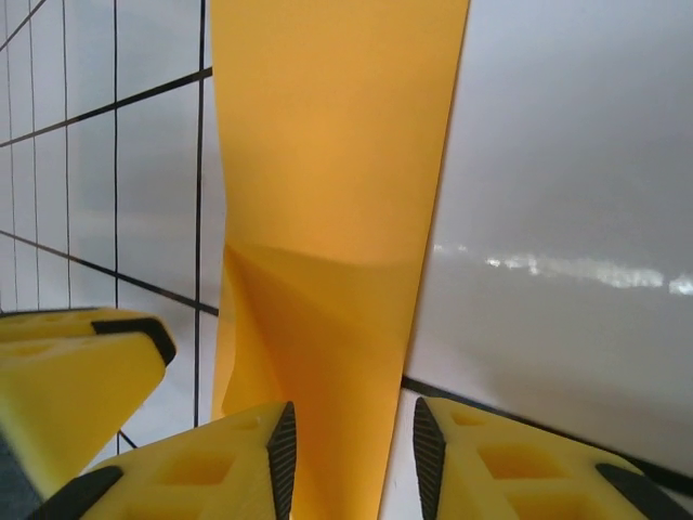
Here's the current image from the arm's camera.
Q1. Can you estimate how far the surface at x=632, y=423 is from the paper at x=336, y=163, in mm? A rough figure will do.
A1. 97

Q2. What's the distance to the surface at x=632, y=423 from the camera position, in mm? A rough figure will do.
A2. 81

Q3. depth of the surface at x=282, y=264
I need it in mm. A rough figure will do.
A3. 150

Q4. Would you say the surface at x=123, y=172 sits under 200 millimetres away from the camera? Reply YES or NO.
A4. NO

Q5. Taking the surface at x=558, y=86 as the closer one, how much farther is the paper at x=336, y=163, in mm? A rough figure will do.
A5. 43

